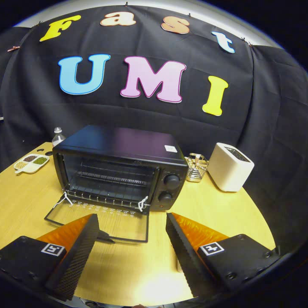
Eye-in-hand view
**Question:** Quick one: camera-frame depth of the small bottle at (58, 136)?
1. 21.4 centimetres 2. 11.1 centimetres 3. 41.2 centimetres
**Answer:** 3

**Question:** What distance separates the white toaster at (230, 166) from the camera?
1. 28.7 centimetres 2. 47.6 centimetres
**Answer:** 2

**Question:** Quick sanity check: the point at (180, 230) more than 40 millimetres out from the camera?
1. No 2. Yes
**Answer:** 2

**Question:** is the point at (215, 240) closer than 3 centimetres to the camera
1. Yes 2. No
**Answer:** 2

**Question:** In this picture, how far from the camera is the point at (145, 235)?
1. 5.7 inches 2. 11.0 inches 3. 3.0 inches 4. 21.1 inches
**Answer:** 2

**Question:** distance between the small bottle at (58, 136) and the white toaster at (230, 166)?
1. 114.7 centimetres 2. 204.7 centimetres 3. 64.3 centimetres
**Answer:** 3

